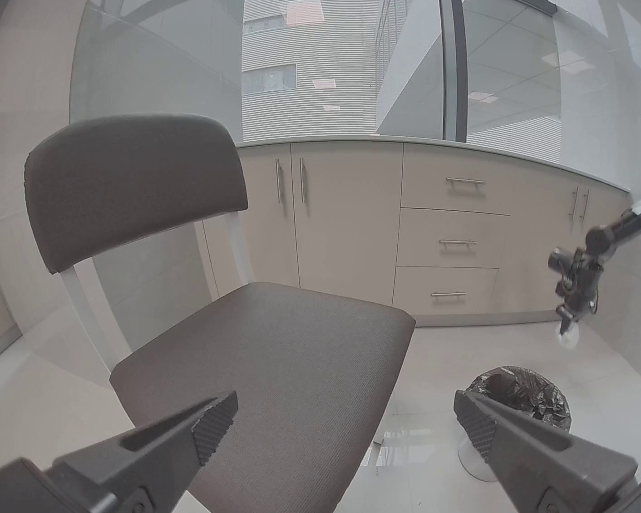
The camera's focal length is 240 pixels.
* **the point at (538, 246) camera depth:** 75.3 centimeters.
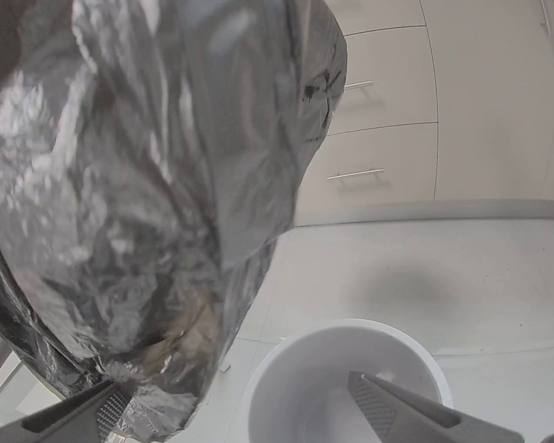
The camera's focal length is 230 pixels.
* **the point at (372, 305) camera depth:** 53.3 centimeters.
